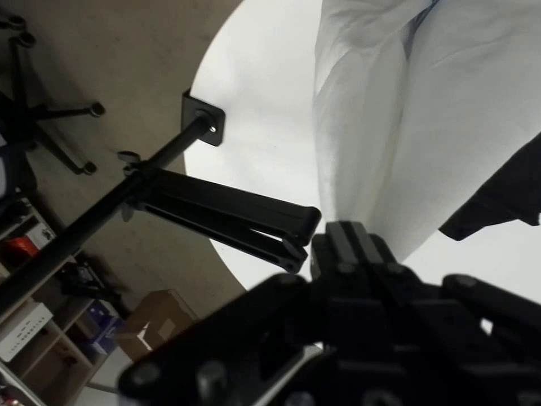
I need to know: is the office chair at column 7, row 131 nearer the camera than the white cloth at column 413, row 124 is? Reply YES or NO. NO.
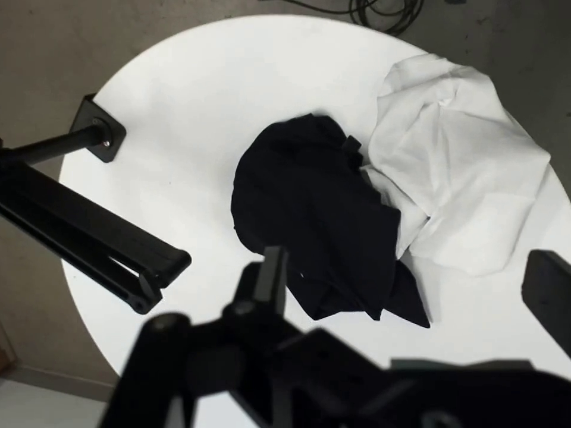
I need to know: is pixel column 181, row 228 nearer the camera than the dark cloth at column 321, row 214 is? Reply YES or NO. NO.
